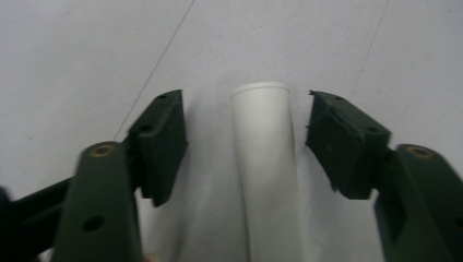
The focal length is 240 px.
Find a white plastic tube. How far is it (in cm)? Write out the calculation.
Position in the image: (262, 122)
Edge pixels: (241, 175), (295, 170)
Size in pixels = sqrt((295 - 241)**2 + (175 - 170)**2) = 54 px
True size ~ 2.0 cm
Depth = focal length * true size / size in pixels = 240 * 2.0 / 54 = 8.9 cm
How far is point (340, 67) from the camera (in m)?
0.117
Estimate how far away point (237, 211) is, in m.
0.104
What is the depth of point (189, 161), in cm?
10.7
